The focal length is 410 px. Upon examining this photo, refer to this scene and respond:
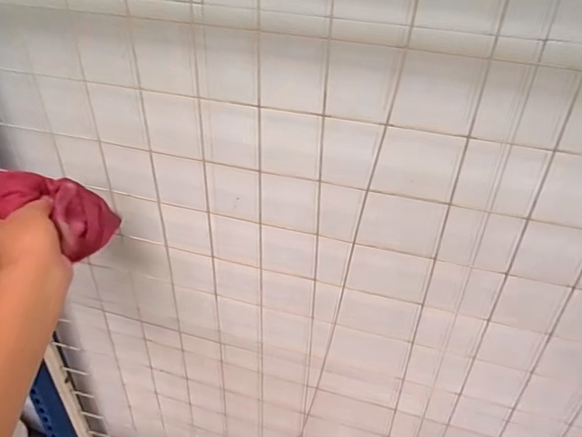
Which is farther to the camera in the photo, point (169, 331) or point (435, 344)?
point (169, 331)

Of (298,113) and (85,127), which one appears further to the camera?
(85,127)

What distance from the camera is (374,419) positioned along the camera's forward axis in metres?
0.530

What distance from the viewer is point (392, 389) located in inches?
19.42

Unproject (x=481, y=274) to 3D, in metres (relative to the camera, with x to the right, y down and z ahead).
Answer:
(0.204, 0.060, 0.427)

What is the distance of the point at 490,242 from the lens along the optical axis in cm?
40.9

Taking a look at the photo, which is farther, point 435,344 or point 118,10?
point 435,344

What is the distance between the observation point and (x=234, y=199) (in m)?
0.484

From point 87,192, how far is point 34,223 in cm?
8.1

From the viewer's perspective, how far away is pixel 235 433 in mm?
647

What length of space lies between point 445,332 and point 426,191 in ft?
0.618

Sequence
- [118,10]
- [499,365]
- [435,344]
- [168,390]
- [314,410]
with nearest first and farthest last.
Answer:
[118,10], [499,365], [435,344], [314,410], [168,390]

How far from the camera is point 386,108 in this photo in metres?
0.324

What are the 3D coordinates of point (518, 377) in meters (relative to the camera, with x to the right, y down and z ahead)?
(0.243, 0.169, 0.423)

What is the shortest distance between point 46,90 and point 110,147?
78 millimetres

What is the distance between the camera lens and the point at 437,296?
467mm

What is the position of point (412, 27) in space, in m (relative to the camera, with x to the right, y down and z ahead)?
(0.089, -0.138, 0.293)

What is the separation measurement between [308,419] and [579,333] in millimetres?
352

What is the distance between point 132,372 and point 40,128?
379mm

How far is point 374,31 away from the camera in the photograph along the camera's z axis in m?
0.305

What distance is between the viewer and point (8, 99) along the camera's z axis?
0.467 meters

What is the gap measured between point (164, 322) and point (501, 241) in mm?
434

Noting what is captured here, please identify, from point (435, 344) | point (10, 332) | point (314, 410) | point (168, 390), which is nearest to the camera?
point (10, 332)
